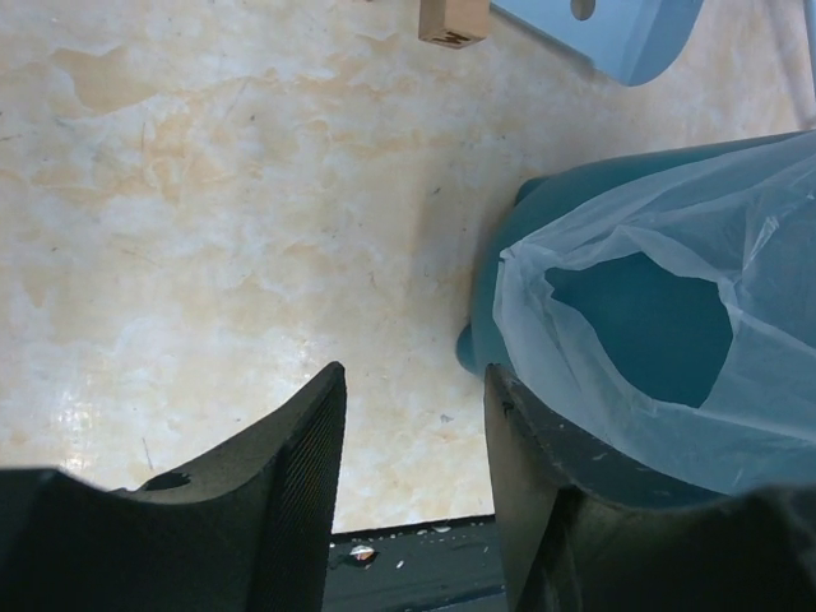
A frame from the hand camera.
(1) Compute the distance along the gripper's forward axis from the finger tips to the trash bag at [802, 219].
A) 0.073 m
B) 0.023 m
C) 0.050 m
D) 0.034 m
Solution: C
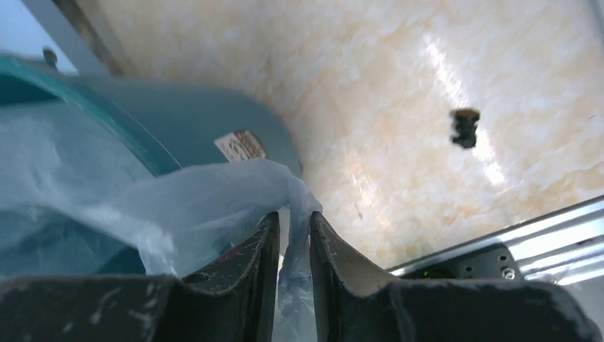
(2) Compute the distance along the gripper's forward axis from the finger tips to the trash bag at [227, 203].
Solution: 0.007 m
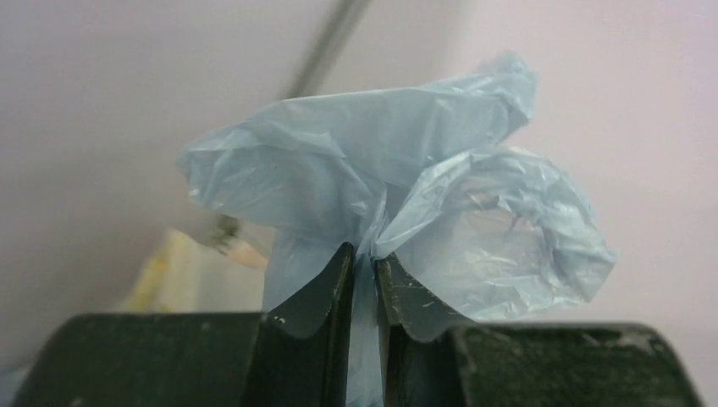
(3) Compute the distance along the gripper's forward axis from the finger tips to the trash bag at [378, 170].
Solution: 0.015 m
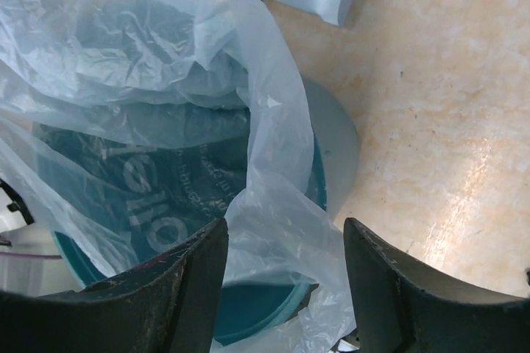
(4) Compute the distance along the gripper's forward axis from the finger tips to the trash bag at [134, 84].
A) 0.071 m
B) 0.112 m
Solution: B
